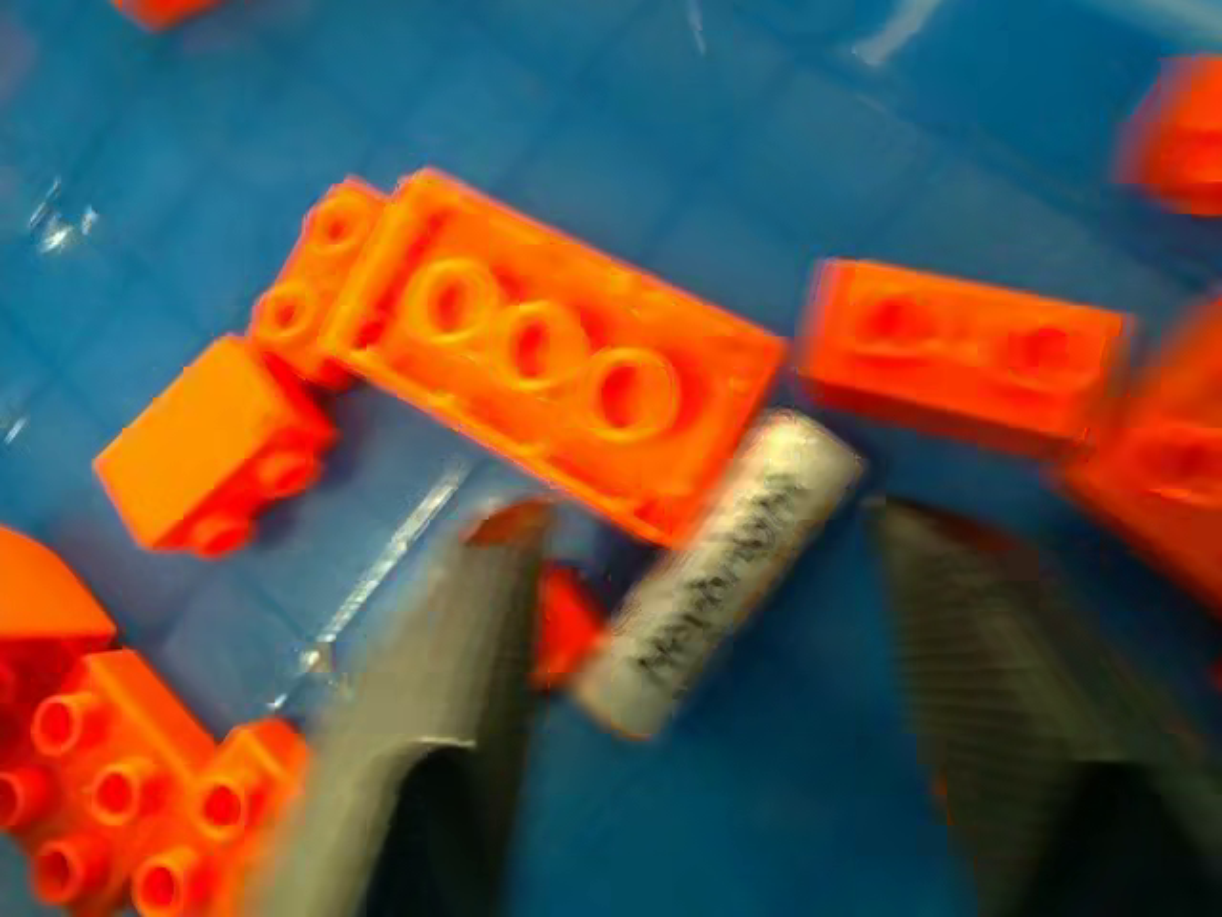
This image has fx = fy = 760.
**If this image were projected onto a thin screen and watched from in front of the screen, would the small orange brick near (x=189, y=449) appear to the left or right of the long orange brick near (x=545, y=371)?**
Left.

**Because of the small orange brick near (x=189, y=449), which side of the frame is the risky lane, left or right?**
Left.

